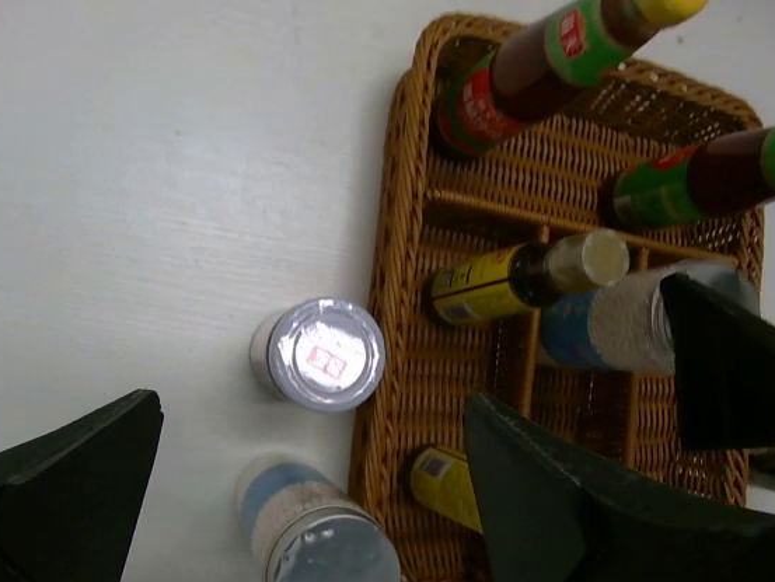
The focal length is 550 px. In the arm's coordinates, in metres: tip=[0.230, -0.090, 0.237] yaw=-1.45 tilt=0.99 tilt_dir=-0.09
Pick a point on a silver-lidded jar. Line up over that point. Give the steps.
Silver-lidded jar: at (318, 351)
Going straight down, the gripper lands at: (219, 389)
Offset right in the picture ≈ 0.040 m
Offset up in the picture ≈ 0.021 m
Picture right, in the arm's axes = (cos(yaw), sin(yaw)) = (cos(-1.45), sin(-1.45)) = (0.121, -0.993)
Picture up, in the arm's axes = (-sin(yaw), cos(yaw)) = (0.993, 0.121)
Move = offset right × picture right + offset up × picture up = 0.040 × (0.121, -0.993) + 0.021 × (0.993, 0.121) = (0.026, -0.037) m
Target = tip + move = (0.230, -0.090) + (0.026, -0.037) = (0.256, -0.127) m
Distance to move = √(0.026² + (-0.037)²) = 0.045 m
Lined up before moving (within 0.02 m)? 0.045 ≥ 0.02, so no
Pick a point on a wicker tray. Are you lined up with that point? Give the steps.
Wicker tray: at (446, 211)
Going straight down, the gripper lands at: (219, 389)
Offset right in the picture ≈ 0.140 m
Offset up in the picture ≈ 0.118 m
Picture right, in the arm's axes = (cos(yaw), sin(yaw)) = (cos(-1.45), sin(-1.45)) = (0.121, -0.993)
Picture up, in the arm's axes = (-sin(yaw), cos(yaw)) = (0.993, 0.121)
Move = offset right × picture right + offset up × picture up = 0.140 × (0.121, -0.993) + 0.118 × (0.993, 0.121) = (0.134, -0.125) m
Target = tip + move = (0.230, -0.090) + (0.134, -0.125) = (0.364, -0.215) m
Distance to move = √(0.134² + (-0.125)²) = 0.183 m
Lined up (within 0.02 m)? 0.183 ≥ 0.02, so no
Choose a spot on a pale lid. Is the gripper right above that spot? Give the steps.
Pale lid: at (583, 262)
Going straight down, the gripper lands at: (219, 389)
Offset right in the picture ≈ 0.147 m
Offset up in the picture ≈ 0.061 m
Picture right, in the arm's axes = (cos(yaw), sin(yaw)) = (cos(-1.45), sin(-1.45)) = (0.121, -0.993)
Picture up, in the arm's axes = (-sin(yaw), cos(yaw)) = (0.993, 0.121)
Move = offset right × picture right + offset up × picture up = 0.147 × (0.121, -0.993) + 0.061 × (0.993, 0.121) = (0.078, -0.139) m
Target = tip + move = (0.230, -0.090) + (0.078, -0.139) = (0.308, -0.229) m
Distance to move = √(0.078² + (-0.139)²) = 0.159 m
Lined up (within 0.02 m)? 0.159 ≥ 0.02, so no
